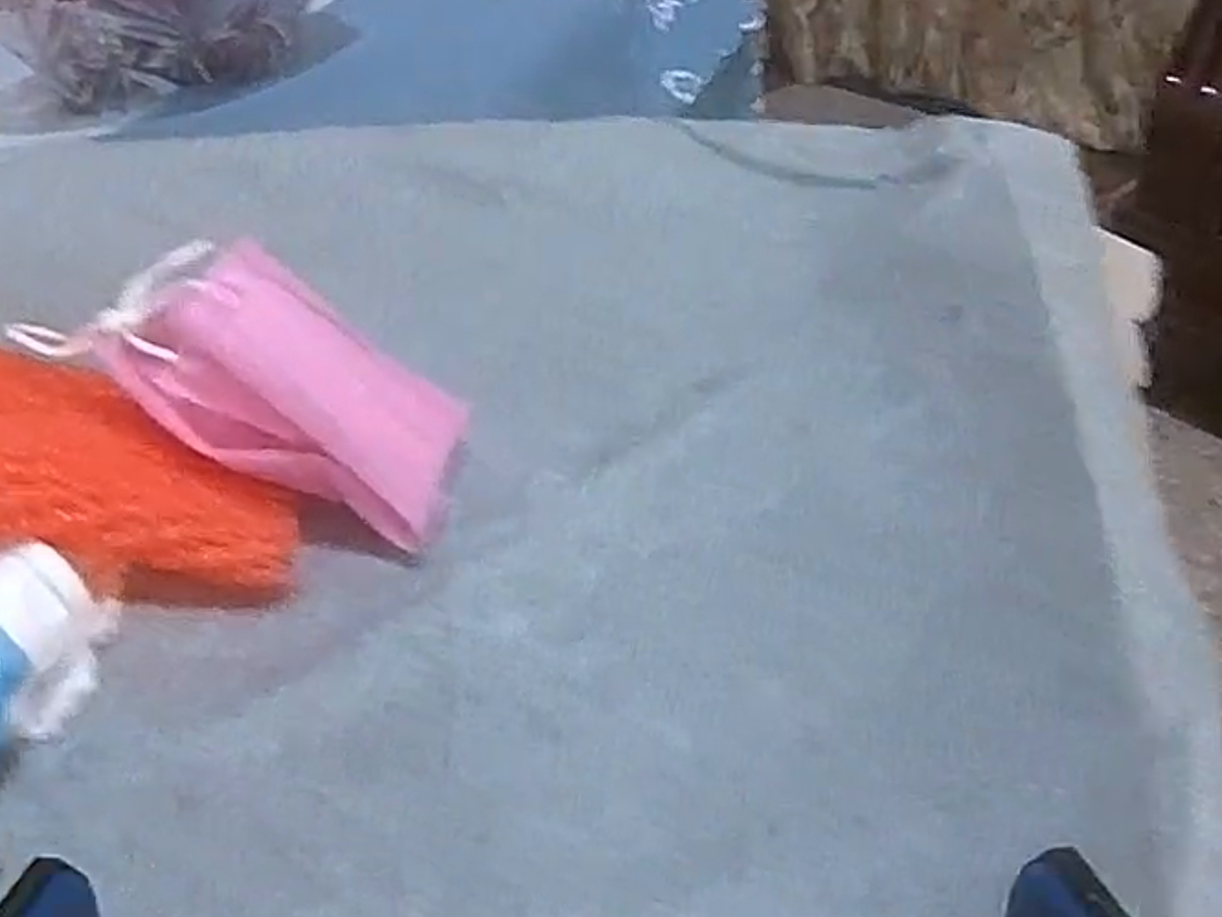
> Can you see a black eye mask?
No
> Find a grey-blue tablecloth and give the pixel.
(645, 667)
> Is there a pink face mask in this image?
Yes
